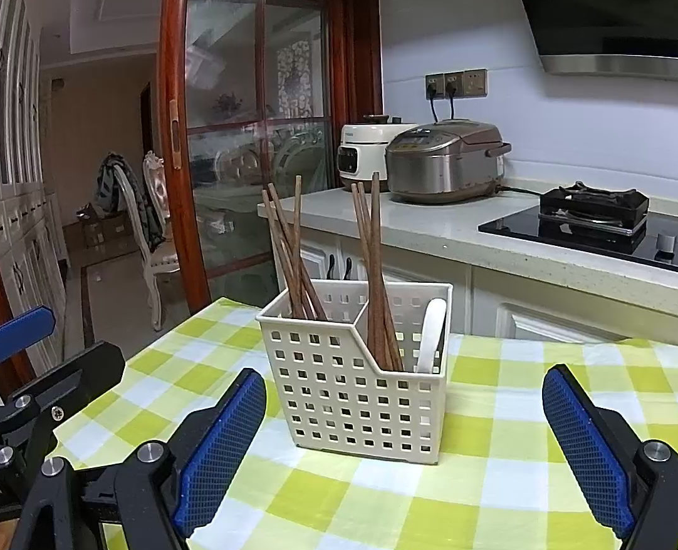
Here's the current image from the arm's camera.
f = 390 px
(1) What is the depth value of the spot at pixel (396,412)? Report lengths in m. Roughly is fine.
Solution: 0.30 metres.
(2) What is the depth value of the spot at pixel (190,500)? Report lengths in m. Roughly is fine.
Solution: 0.07 metres.
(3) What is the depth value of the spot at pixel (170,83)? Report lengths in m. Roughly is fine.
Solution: 1.05 metres.
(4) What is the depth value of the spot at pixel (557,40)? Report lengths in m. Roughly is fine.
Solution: 0.75 metres.
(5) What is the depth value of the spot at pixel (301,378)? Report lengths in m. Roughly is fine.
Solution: 0.32 metres.
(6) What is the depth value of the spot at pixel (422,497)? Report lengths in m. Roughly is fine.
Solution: 0.28 metres.
